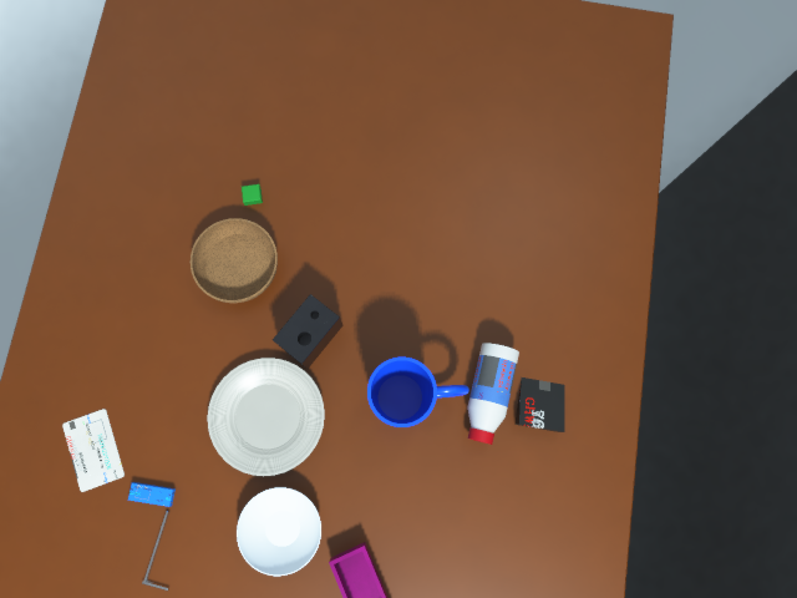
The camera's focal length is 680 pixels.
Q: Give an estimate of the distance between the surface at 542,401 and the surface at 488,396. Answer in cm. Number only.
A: 8
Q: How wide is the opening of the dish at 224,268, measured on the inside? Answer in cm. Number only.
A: 10
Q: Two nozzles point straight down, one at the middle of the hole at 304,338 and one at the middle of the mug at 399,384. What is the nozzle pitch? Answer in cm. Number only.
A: 13
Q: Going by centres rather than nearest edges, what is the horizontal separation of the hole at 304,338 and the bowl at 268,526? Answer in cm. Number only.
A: 22
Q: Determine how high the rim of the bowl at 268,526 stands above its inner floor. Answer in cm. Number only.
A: 3
